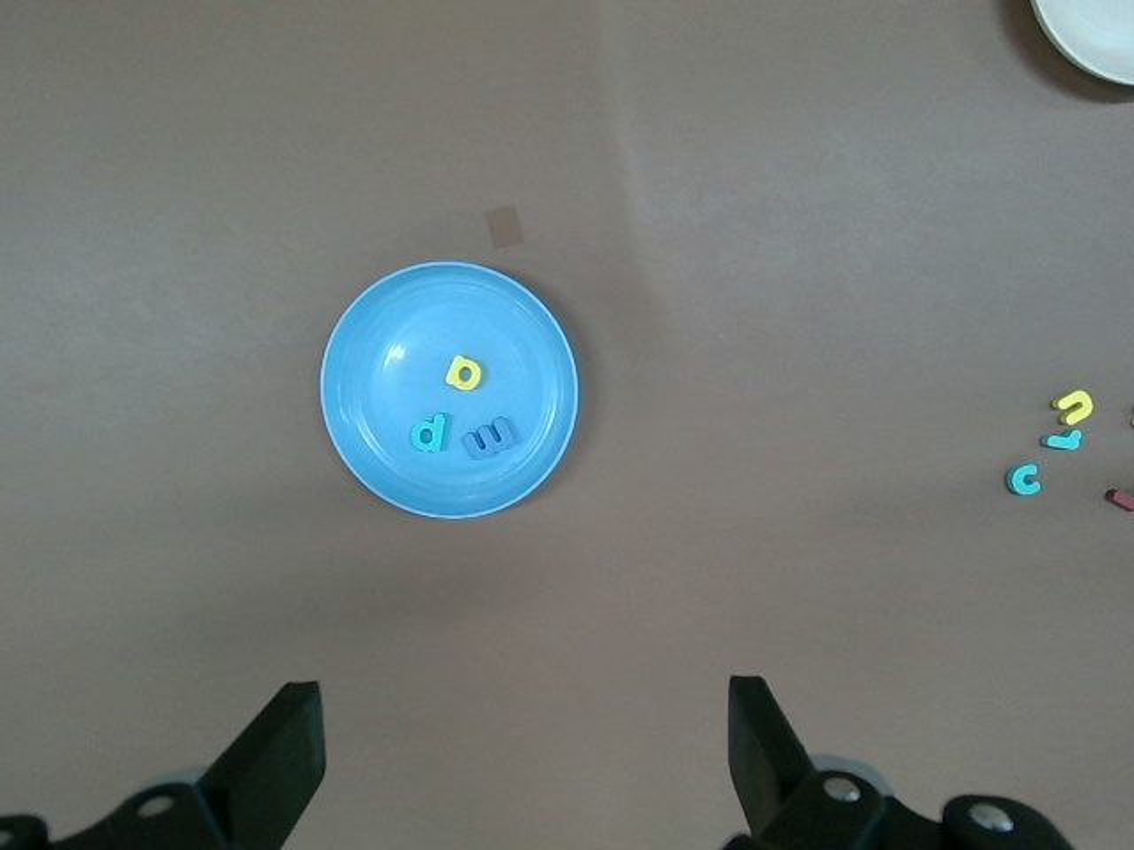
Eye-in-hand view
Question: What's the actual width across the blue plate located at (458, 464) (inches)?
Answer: 7.7 in.

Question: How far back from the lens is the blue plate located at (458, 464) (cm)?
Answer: 55.3 cm.

